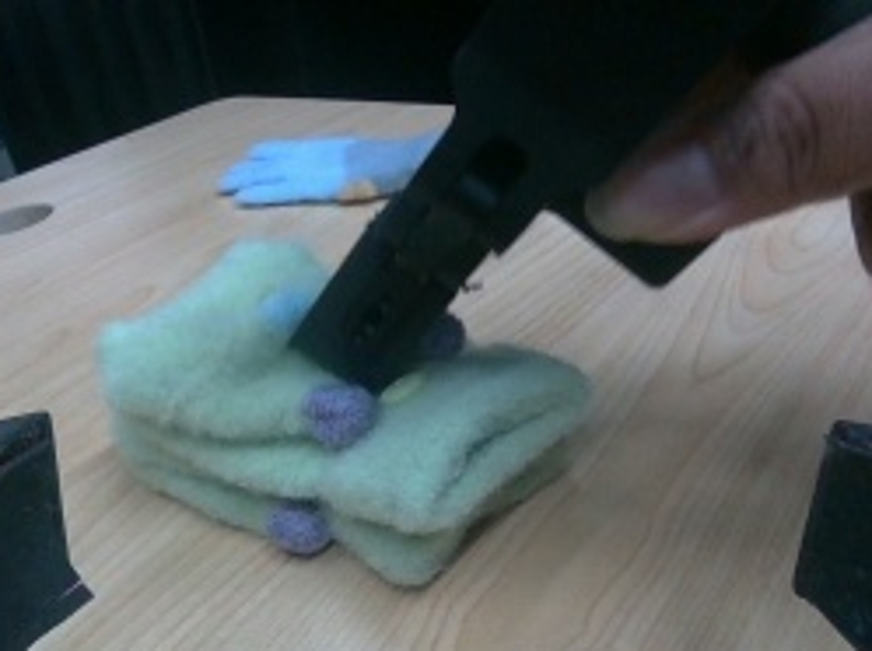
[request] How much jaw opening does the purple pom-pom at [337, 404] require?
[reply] Something like 1.5 cm.
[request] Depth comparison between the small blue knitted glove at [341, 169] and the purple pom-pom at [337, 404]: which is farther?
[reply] Farther: the small blue knitted glove
